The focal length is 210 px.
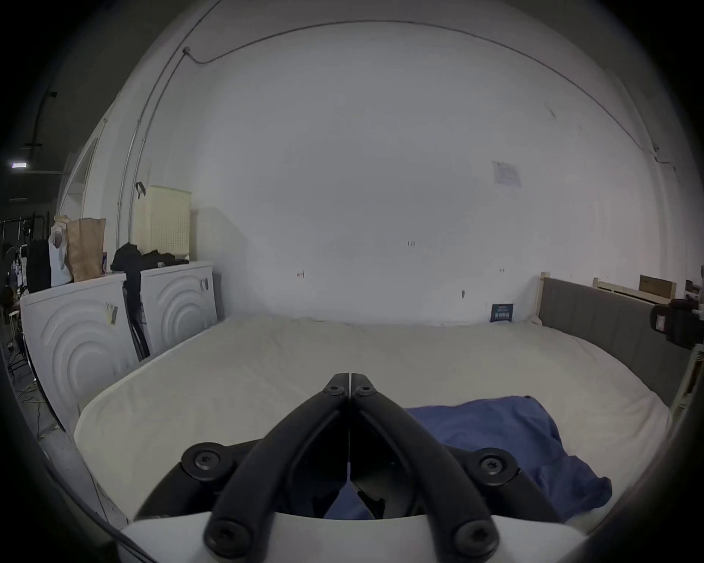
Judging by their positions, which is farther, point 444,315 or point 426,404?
point 444,315

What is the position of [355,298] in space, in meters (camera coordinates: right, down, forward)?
(0.016, 0.093, 1.218)

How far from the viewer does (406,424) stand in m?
0.06

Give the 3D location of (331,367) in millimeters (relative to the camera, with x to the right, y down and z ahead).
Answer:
(-71, 291, 677)

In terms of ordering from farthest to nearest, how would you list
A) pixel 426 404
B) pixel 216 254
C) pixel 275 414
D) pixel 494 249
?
pixel 216 254 → pixel 494 249 → pixel 426 404 → pixel 275 414

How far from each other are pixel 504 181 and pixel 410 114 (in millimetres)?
744

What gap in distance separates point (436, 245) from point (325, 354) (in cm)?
84.7

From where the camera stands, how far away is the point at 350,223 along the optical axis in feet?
3.82

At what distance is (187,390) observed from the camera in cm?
44.0

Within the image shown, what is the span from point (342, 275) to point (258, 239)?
592mm

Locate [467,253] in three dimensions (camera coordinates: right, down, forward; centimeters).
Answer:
(68.1, -17.3, 111.4)

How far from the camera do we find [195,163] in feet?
3.97

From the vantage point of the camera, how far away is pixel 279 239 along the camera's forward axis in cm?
122.1

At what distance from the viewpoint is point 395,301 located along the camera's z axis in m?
1.20

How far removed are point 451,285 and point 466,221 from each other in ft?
1.29

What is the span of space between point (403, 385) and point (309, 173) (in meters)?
1.20

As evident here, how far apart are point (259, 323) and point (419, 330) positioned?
843mm

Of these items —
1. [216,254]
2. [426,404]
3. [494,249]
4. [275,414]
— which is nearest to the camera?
[275,414]

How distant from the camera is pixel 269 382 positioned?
558 millimetres

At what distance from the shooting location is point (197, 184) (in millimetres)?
1233

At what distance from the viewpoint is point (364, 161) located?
1100 millimetres

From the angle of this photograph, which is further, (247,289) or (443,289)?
(247,289)
